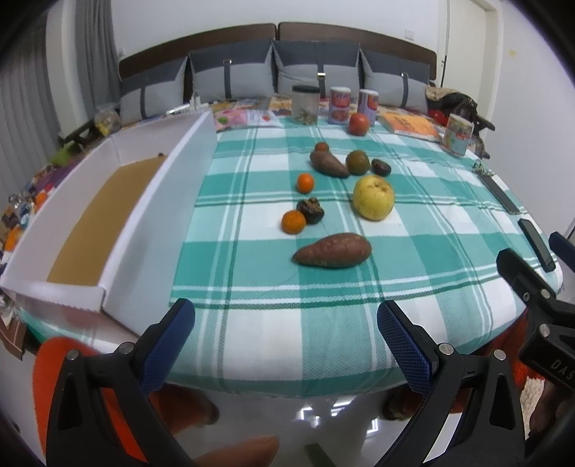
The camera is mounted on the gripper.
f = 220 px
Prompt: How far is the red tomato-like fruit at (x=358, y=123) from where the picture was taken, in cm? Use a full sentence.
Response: The red tomato-like fruit at (x=358, y=123) appears at a camera distance of 51.5 cm.

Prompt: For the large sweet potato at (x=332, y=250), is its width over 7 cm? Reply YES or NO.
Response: NO

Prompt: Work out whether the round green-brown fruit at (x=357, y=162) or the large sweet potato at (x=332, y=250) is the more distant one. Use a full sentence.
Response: Comparing the large sweet potato at (x=332, y=250) and the round green-brown fruit at (x=357, y=162), the more distant object is the round green-brown fruit.

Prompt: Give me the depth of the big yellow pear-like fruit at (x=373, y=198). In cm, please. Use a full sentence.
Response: Measured from the camera, the big yellow pear-like fruit at (x=373, y=198) is 28.6 cm away.

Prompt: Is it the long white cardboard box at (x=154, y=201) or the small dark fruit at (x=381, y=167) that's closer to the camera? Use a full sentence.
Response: Of the small dark fruit at (x=381, y=167) and the long white cardboard box at (x=154, y=201), the one nearer the lens is the long white cardboard box.

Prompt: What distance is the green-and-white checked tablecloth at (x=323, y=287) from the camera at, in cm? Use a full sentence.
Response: The distance from the camera to the green-and-white checked tablecloth at (x=323, y=287) is 23.9 cm.

